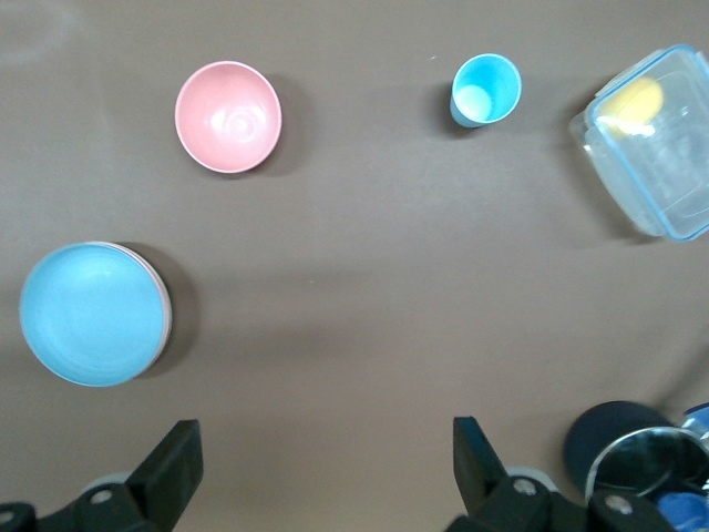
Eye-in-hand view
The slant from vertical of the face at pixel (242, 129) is 89°.
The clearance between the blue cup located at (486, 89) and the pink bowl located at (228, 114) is 21.9 centimeters.
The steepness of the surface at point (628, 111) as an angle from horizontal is 1°.
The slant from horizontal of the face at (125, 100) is 0°.
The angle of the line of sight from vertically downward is 6°.
